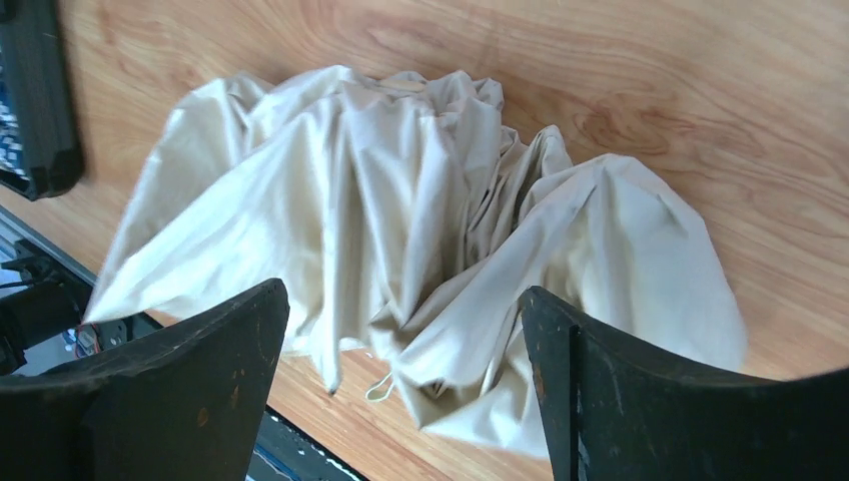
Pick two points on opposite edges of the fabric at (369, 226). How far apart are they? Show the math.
Physical span ≈ 30.9 cm
Opposite edges: (149, 155), (746, 349)
Span in the image = √((746 - 149)² + (349 - 155)²) = 628 px
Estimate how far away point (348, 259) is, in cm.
18.2
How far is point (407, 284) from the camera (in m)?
0.17
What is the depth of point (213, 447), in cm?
9.8
